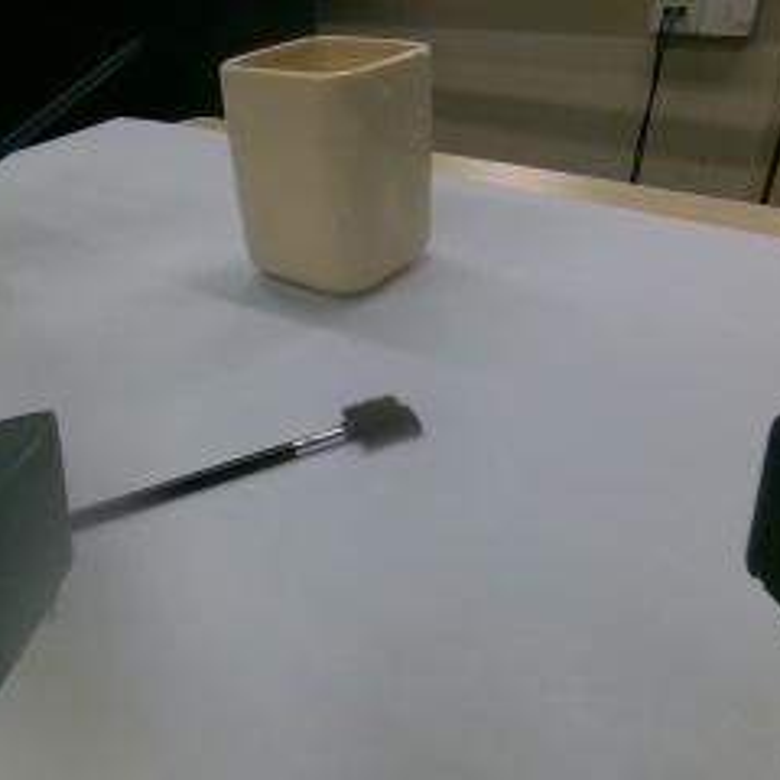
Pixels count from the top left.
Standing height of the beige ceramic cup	110 millimetres
